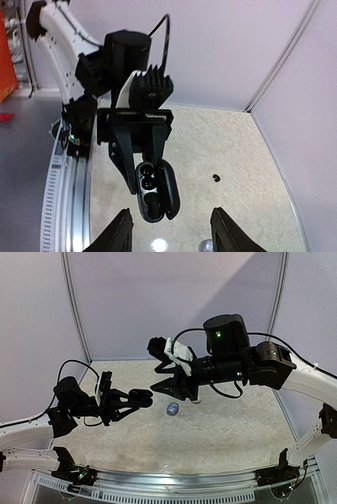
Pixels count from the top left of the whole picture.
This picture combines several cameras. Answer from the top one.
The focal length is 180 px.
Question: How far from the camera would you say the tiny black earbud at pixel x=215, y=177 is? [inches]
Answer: It's about 21.7 in away.

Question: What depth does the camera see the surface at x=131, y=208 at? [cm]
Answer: Roughly 42.3 cm.

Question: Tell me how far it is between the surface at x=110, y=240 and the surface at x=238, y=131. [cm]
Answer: Somewhere around 75.0 cm.

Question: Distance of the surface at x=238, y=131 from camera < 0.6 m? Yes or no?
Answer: no

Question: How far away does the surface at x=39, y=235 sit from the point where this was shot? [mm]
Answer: 297 mm from the camera.

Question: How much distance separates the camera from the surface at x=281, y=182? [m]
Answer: 0.606 m, roughly.

